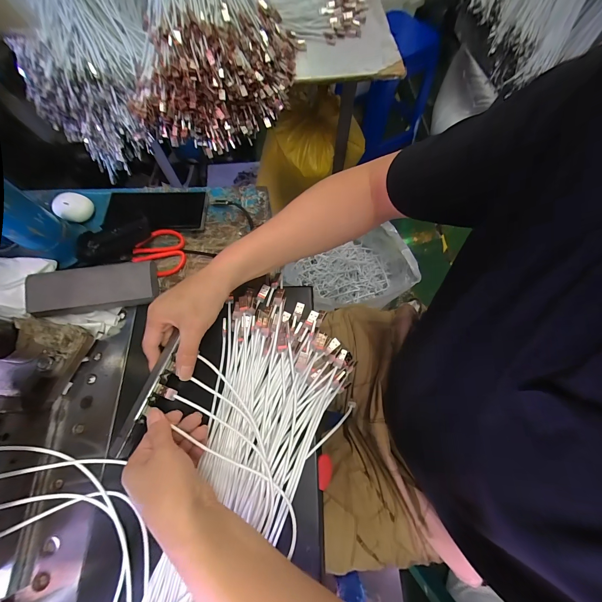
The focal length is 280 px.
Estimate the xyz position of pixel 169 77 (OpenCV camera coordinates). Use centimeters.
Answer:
(-23.6, -40.2, 50.3)

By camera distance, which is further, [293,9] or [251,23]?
[293,9]

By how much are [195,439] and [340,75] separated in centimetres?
75.3

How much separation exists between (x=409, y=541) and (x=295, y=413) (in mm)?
294

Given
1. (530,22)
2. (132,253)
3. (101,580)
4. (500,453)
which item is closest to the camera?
(500,453)

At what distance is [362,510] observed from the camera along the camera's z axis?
427 millimetres

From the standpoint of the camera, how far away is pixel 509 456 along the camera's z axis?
249mm

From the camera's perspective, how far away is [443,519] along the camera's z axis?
0.362 m

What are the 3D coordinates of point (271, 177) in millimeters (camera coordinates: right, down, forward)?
(-98, -408, 925)

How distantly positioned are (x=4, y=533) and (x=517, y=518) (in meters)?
0.487

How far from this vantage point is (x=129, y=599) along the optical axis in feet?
0.908

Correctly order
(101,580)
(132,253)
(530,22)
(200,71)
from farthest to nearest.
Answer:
(530,22) → (200,71) → (132,253) → (101,580)

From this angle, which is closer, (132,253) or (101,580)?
(101,580)

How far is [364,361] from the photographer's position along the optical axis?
51.6cm

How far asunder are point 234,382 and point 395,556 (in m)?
0.367

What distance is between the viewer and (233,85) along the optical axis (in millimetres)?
540

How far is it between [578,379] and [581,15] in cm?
123.0

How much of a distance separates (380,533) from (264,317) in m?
0.367

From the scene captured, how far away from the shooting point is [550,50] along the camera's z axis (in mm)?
850

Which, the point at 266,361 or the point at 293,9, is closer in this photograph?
the point at 266,361

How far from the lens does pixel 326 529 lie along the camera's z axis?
42.1 centimetres

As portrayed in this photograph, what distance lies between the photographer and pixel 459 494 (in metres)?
0.319

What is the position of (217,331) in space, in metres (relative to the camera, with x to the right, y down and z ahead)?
(-0.114, 0.041, 0.382)
